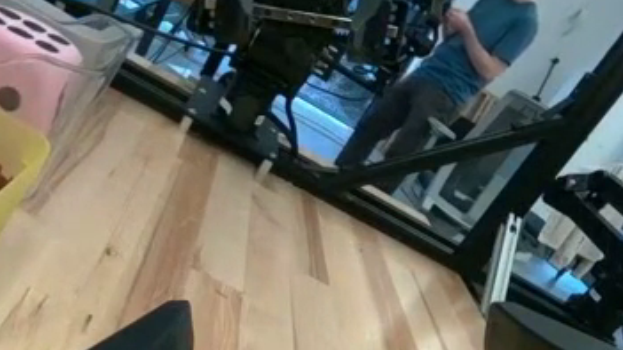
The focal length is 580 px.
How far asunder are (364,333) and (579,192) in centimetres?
48.1

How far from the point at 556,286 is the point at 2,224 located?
84.3 centimetres

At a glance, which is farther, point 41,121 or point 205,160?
point 205,160

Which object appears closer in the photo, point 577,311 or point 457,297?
point 457,297

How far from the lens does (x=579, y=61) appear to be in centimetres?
417.4

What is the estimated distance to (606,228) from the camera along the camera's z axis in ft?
2.630

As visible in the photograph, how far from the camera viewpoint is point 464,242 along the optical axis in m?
0.777

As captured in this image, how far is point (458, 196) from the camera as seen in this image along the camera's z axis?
2.684 m

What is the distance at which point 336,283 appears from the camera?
0.540 m

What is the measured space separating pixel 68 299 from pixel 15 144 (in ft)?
0.306

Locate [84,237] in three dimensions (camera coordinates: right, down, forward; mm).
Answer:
(-154, 42, 384)

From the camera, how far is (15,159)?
0.326m

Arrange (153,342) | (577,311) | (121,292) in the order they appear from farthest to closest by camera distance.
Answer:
(577,311) → (121,292) → (153,342)

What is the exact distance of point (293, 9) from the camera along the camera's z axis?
0.529 metres

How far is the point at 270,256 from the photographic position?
513 millimetres

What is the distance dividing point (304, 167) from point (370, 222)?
0.376 feet

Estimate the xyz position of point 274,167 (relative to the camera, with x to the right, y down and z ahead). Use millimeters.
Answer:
(-47, -8, 716)

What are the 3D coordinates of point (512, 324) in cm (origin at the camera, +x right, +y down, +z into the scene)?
(3.4, 2.5, 9.6)

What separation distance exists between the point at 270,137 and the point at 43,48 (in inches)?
13.64

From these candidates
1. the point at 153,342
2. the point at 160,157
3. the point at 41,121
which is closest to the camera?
the point at 153,342

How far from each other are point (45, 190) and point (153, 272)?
99 mm

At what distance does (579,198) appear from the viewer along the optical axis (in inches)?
31.82

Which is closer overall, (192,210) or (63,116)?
(63,116)
